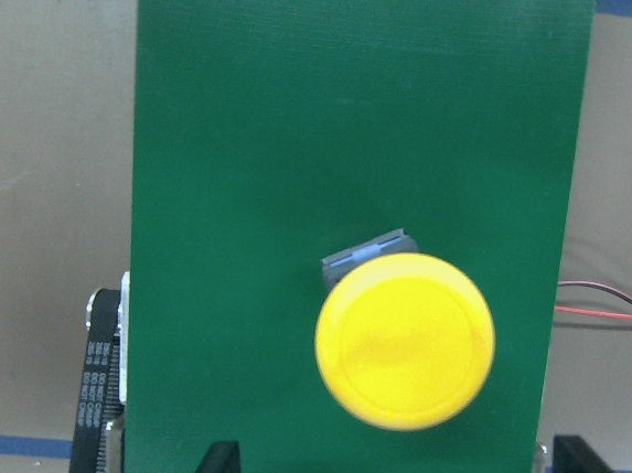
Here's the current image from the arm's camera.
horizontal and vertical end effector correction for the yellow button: right 0.002m, up 0.039m
